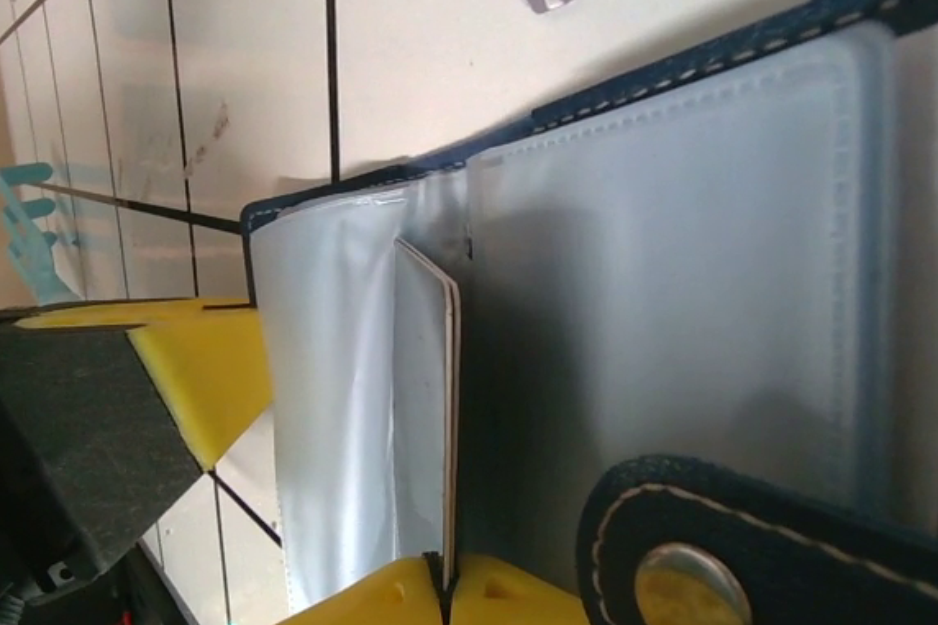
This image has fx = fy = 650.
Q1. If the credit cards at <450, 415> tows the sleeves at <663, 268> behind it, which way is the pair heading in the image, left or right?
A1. left

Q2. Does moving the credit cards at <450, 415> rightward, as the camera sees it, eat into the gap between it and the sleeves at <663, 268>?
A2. yes

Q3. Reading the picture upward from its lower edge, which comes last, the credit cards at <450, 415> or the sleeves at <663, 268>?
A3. the sleeves

